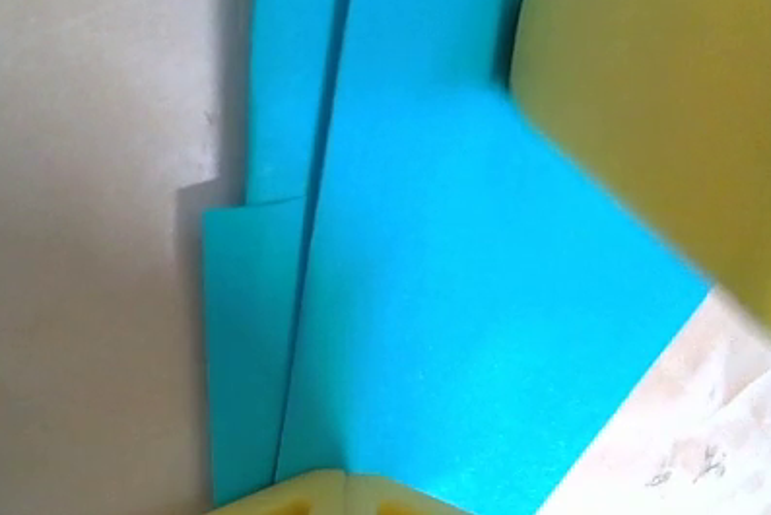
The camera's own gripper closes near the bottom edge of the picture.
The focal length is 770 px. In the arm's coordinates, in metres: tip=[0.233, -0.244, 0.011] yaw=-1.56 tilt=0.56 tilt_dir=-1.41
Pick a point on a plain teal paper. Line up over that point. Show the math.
Plain teal paper: pixel (490, 306)
Going straight down, the gripper lands at: (336, 505)
Gap right in the picture ~ 0.020 m
Gap up in the picture ~ 0.024 m
Picture right, in the arm's axes = (cos(yaw), sin(yaw)) = (cos(-1.56), sin(-1.56)) = (0.011, -1.000)
Picture up, in the arm's axes = (-sin(yaw), cos(yaw)) = (1.000, 0.011)
Move = gap right * picture right + gap up * picture up = 0.020 * (0.011, -1.000) + 0.024 * (1.000, 0.011) = (0.024, -0.020) m
Target = tip + move = (0.233, -0.244) + (0.024, -0.020) = (0.257, -0.264) m
Length of the move = sqrt(0.024**2 + (-0.020)**2) = 0.031 m
Lined up before the move (within 0.02 m)? 0.031 >= 0.02, so no
